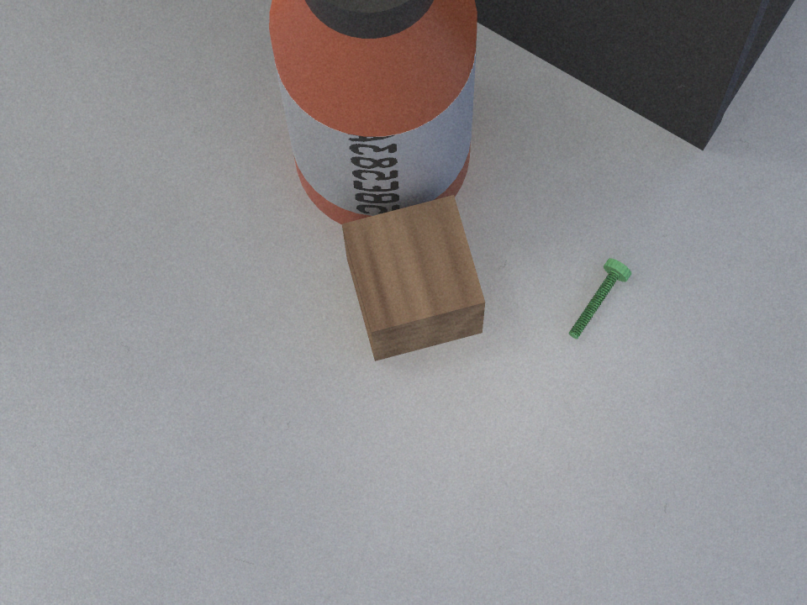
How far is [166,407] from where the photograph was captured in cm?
48.5

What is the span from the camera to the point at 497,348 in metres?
0.49

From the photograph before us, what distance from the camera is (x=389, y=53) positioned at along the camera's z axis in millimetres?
403

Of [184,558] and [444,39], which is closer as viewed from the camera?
[444,39]

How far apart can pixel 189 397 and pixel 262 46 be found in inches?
3.89

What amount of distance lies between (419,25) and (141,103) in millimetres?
130

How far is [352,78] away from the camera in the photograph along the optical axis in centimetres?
40.9

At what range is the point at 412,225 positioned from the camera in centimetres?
46.7

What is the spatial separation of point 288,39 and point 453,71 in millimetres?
37

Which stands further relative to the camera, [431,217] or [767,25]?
[767,25]

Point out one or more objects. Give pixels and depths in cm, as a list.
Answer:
- block (414, 277): 46.4 cm

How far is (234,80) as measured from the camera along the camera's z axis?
510 mm

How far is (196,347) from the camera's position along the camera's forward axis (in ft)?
1.60

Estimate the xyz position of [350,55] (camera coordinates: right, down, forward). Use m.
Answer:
(-0.011, -0.053, 0.404)

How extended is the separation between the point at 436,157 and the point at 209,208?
0.245 feet

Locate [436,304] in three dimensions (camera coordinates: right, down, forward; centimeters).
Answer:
(0.8, 0.1, 46.2)

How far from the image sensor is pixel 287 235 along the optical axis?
0.50 m

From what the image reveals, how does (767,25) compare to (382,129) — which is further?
(767,25)
